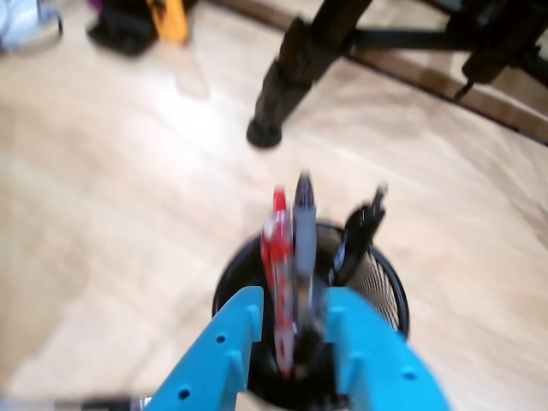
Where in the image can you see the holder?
(380, 282)

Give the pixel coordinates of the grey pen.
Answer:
(303, 231)

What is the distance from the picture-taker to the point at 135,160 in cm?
32.2

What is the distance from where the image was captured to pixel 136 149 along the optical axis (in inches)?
12.88

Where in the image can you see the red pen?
(276,248)

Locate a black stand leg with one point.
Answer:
(283, 82)
